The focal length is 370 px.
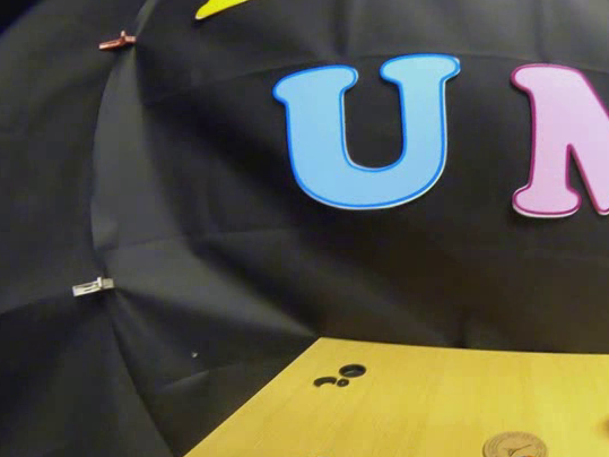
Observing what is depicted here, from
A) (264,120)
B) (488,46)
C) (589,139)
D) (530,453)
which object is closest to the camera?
(530,453)

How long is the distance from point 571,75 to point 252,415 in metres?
0.83

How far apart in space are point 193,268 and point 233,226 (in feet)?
0.45

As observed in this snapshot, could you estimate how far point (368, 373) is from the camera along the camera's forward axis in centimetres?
60.1

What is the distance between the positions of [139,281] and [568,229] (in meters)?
0.84

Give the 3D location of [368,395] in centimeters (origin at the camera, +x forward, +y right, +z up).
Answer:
(52.9, 9.4, -30.8)

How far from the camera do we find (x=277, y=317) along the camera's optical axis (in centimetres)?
75.9

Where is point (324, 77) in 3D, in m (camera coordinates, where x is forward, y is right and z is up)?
(0.626, 0.014, 0.319)

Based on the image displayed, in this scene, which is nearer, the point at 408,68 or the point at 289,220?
the point at 408,68

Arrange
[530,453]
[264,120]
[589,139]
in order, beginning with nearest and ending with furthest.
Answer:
[530,453], [589,139], [264,120]

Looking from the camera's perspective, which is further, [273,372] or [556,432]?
[273,372]

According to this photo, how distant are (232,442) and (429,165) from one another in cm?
57.8

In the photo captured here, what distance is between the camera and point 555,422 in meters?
0.35

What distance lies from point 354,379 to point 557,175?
53.8 centimetres

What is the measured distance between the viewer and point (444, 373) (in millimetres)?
556

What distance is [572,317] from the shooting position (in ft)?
1.64

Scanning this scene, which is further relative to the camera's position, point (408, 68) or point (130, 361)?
point (130, 361)

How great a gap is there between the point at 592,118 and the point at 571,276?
1.071 feet

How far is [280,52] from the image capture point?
2.167 ft

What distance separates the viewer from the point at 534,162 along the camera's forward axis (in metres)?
0.50

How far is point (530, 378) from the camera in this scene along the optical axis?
48.0 cm

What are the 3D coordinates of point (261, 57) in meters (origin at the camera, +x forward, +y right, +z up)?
(0.679, -0.120, 0.403)

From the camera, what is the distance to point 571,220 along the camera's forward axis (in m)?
0.48
